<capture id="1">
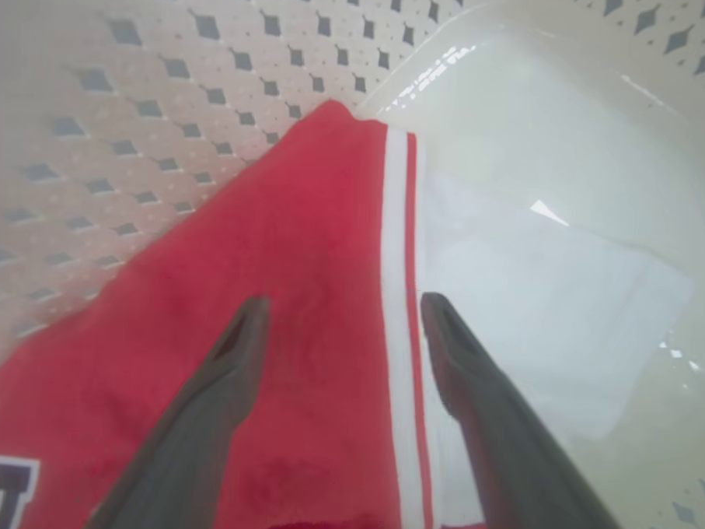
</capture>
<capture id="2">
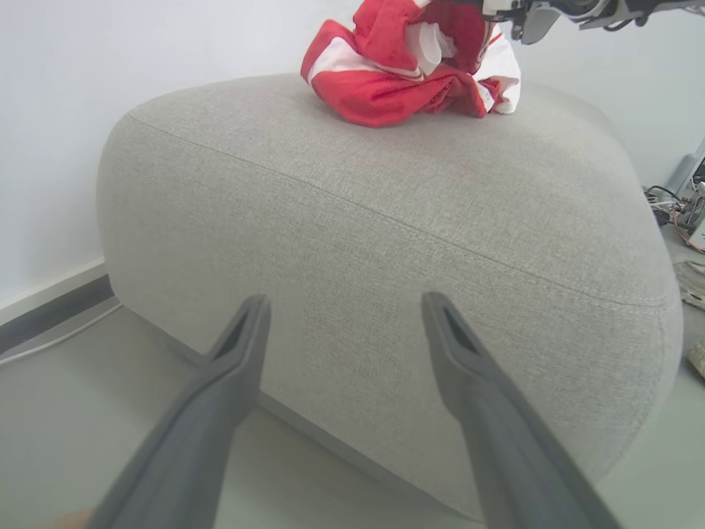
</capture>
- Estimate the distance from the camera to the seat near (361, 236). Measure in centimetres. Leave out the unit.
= 28
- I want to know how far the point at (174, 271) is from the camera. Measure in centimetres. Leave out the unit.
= 37
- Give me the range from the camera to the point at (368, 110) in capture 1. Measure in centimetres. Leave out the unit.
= 19
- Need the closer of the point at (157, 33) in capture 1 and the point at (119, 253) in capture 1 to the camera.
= point at (157, 33) in capture 1
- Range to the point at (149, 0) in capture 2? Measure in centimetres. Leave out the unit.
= 49
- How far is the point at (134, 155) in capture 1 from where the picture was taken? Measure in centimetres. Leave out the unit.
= 13
